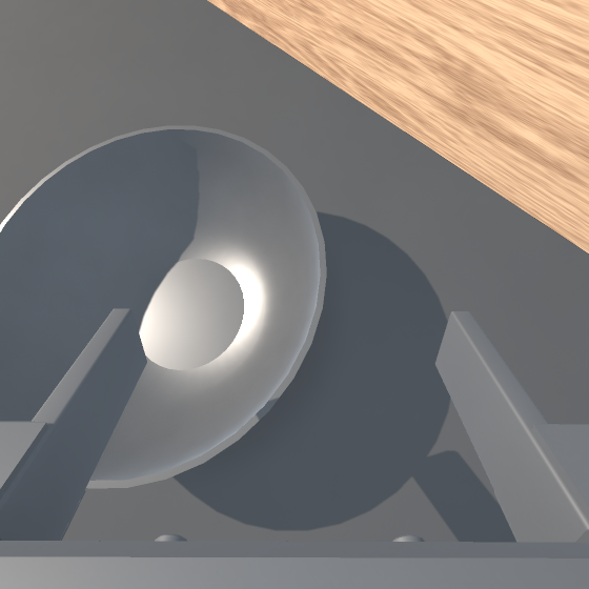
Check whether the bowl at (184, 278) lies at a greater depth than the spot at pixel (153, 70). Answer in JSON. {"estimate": false}
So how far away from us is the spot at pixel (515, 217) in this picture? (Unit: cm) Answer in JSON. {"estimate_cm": 23.3}
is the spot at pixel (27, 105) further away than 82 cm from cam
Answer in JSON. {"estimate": false}
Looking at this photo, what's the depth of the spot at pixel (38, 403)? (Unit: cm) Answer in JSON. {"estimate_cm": 19.0}
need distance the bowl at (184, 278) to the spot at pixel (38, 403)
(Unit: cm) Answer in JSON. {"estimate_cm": 10.8}
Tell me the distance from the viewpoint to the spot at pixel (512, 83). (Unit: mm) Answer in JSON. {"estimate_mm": 248}
